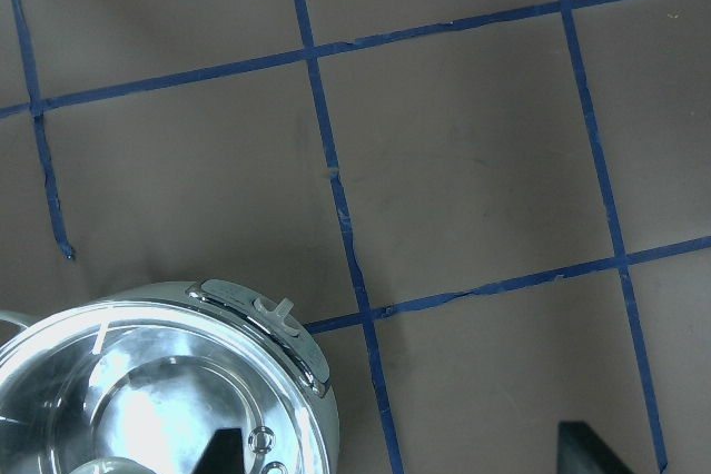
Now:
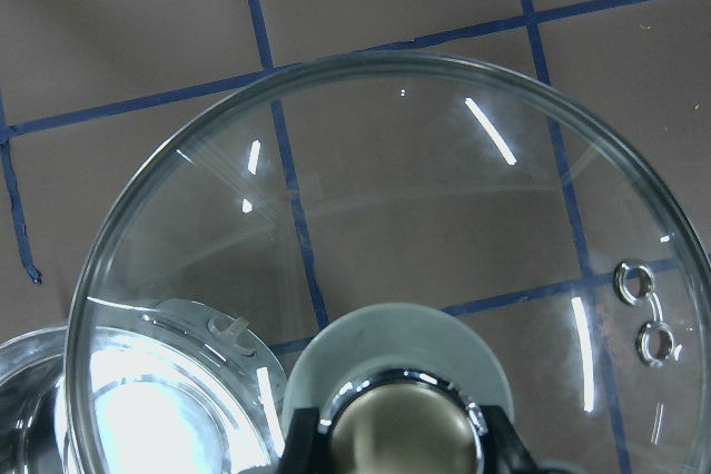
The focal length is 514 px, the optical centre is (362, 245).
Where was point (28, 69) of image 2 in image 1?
[64, 42]
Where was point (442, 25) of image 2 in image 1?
[480, 8]
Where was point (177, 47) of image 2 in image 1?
[217, 24]
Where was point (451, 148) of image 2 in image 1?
[489, 129]
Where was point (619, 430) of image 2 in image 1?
[650, 406]
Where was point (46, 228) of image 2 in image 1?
[80, 204]
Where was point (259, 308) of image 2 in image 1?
[299, 286]
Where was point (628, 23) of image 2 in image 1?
[657, 12]
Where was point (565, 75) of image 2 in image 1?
[598, 60]
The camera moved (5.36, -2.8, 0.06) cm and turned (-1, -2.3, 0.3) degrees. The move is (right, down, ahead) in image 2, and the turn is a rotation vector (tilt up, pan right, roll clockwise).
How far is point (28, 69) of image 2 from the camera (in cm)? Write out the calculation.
In image 1: (64, 42)
Lens distortion: small
Without the rotation = (64, 42) rotated by (1, 2.3, -0.3) degrees = (88, 38)
Shift in x = 88 - 28 = 60 px
Pixels from centre = 88 - 362 = -274 px
Depth = (focal length × move right - pixels from centre × move ahead) / shift = (514 × 5.36 - (-274) × 0.06) / 60 = (2755.04 - (-16.44)) / 60 = 2771.48 / 60 = 46.2 cm
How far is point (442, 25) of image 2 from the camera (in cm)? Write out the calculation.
In image 1: (480, 8)
Lens distortion: small
Without the rotation = (480, 8) rotated by (1, 2.3, -0.3) degrees = (502, -6)
Shift in x = 502 - 442 = 60 px
Pixels from centre = 502 - 362 = 140 px
Depth = (focal length × move right - pixels from centre × move ahead) / shift = (514 × 5.36 - 140 × 0.06) / 60 = (2755.04 - 8.4) / 60 = 2746.64 / 60 = 45.8 cm
